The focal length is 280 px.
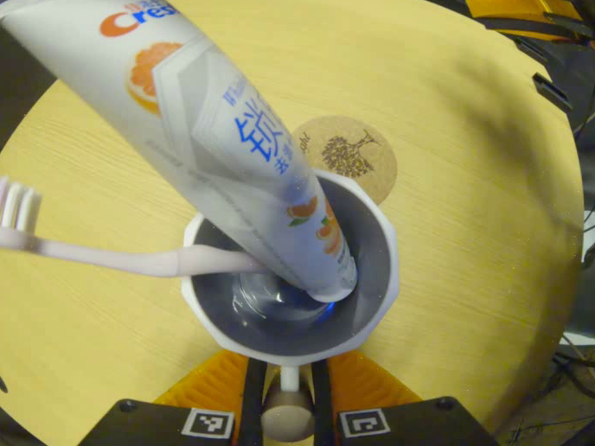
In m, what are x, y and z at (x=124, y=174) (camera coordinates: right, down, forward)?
(-0.148, -0.048, 0.199)

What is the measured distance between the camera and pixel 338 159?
0.685 feet

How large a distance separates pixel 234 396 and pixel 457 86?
0.356m

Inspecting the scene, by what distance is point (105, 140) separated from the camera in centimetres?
20.3

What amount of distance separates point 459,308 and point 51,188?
40.8cm

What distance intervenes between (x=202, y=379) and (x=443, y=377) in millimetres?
215

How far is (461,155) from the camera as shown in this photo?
0.724 feet

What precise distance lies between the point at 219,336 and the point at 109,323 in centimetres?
15.8

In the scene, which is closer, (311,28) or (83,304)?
(83,304)

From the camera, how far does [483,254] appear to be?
0.206 metres

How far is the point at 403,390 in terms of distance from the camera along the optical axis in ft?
0.264

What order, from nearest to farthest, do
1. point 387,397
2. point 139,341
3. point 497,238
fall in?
point 387,397
point 139,341
point 497,238

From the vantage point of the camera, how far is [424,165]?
0.701ft

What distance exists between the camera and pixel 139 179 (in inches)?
7.83

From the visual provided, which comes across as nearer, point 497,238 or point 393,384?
point 393,384

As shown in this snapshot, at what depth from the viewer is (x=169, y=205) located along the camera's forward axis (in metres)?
0.197

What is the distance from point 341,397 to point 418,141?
22.5 centimetres

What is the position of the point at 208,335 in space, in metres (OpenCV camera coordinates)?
(-0.065, 0.096, 0.181)

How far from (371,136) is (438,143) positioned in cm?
6.9

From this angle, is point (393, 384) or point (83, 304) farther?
point (83, 304)

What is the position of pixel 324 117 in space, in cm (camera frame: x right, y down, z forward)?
(2.4, -10.2, 21.6)

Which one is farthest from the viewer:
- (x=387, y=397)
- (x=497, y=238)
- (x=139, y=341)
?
(x=497, y=238)

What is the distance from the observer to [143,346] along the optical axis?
0.174 meters
